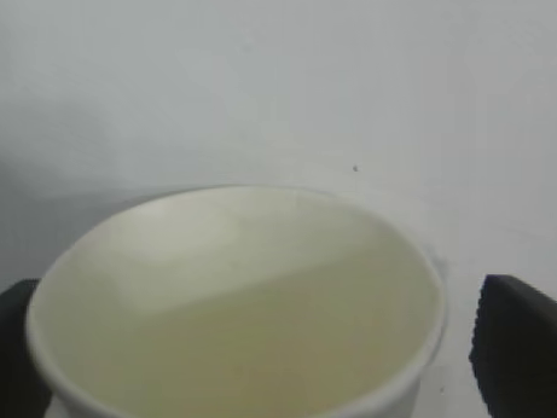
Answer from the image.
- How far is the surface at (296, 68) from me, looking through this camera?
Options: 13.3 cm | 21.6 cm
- 13.3 cm
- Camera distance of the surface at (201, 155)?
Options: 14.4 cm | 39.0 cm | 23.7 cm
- 14.4 cm
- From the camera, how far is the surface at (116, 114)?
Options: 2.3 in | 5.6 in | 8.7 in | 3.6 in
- 5.6 in
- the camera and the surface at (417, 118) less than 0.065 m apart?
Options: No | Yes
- No
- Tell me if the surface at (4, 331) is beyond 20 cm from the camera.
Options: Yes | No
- No
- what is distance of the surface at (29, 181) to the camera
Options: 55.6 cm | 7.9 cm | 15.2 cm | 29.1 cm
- 15.2 cm
